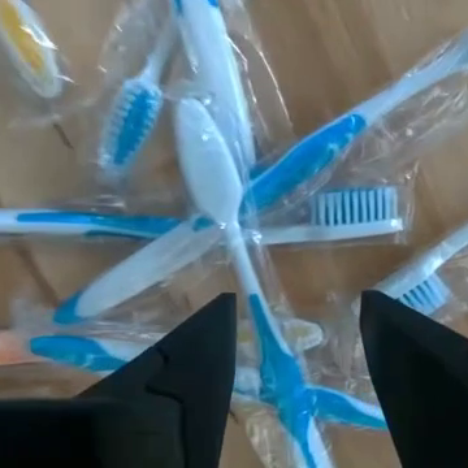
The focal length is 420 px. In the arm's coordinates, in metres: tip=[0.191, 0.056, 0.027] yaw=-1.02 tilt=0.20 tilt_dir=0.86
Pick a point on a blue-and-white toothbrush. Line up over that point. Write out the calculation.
Blue-and-white toothbrush: at (131, 118)
Where the gripper would land: (303, 267)
Gap right in the image ~ -0.056 m
Gap up in the image ~ 0.051 m
Image right, in the arm's axes = (cos(yaw), sin(yaw)) = (cos(-1.02), sin(-1.02)) = (0.523, -0.852)
Image up, in the arm's axes = (-sin(yaw), cos(yaw)) = (0.852, 0.523)
Move = gap right * image right + gap up * image up = -0.056 * (0.523, -0.852) + 0.051 * (0.852, 0.523) = (0.014, 0.074) m
New position = tip + move = (0.191, 0.056) + (0.014, 0.074) = (0.205, 0.130) m
Length of the move = sqrt(0.014**2 + 0.074**2) = 0.075 m
Lined up to begin with (within 0.02 m)? 0.075 >= 0.02, so no
